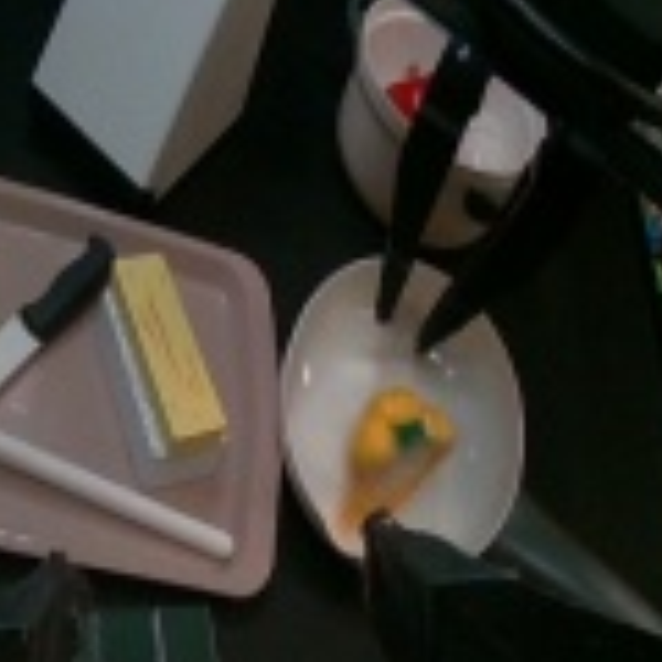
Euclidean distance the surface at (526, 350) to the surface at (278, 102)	186mm
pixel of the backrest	no backrest in this image
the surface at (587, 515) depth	474mm
